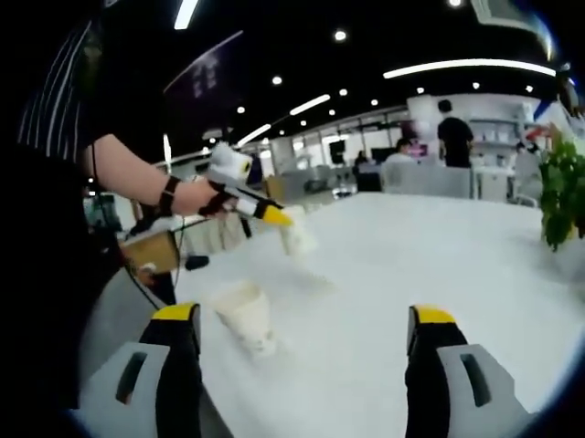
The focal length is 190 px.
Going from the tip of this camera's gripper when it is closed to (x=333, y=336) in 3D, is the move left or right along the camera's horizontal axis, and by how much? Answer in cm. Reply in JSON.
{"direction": "right", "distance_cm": 3.6}

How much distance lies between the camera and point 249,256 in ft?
1.981

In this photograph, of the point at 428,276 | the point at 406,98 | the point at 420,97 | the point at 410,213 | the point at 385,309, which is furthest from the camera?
the point at 406,98

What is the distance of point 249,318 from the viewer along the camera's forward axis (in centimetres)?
21.1

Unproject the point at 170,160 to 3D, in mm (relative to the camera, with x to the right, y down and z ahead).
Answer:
(-3880, -1813, 4503)

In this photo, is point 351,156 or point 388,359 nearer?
point 388,359

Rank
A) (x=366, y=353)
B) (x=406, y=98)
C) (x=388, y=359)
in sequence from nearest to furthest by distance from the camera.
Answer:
(x=388, y=359)
(x=366, y=353)
(x=406, y=98)

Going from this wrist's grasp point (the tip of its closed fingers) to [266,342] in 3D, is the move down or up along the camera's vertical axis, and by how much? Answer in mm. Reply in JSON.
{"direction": "down", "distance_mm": 118}

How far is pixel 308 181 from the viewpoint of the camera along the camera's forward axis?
5147 millimetres

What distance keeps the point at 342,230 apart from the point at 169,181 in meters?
0.570

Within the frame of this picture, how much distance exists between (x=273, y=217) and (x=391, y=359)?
0.290m

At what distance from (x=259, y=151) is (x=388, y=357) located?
5429 millimetres

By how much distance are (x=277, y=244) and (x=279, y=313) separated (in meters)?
0.354

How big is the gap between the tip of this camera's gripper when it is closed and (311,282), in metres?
0.301

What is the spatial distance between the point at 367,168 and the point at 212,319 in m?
4.695

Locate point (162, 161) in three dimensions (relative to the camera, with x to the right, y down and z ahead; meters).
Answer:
(-4.239, -1.838, 4.502)

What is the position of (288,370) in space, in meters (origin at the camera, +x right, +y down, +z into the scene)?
(-0.020, 0.206, 0.209)

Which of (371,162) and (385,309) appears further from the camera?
(371,162)

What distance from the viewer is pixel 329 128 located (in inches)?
193.75

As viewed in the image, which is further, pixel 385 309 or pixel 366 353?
pixel 385 309

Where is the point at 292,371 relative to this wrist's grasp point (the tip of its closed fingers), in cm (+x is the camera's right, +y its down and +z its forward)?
(-2.6, 15.1, 7.9)

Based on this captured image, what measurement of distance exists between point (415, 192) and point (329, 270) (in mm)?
889

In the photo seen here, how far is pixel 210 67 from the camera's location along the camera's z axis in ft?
1.753

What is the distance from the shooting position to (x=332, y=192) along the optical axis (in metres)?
5.191

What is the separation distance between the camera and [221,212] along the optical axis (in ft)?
1.100

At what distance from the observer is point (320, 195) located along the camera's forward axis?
5064 millimetres

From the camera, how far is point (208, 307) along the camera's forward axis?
367 mm
